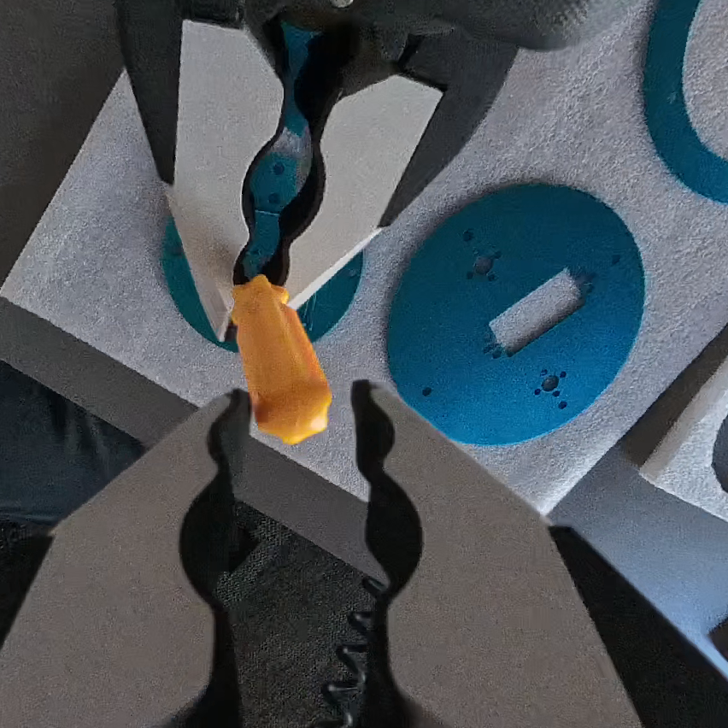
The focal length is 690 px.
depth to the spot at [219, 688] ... 6.8 cm
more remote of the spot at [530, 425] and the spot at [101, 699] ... the spot at [530, 425]
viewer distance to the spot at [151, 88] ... 16.6 cm
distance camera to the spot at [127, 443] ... 49.3 cm
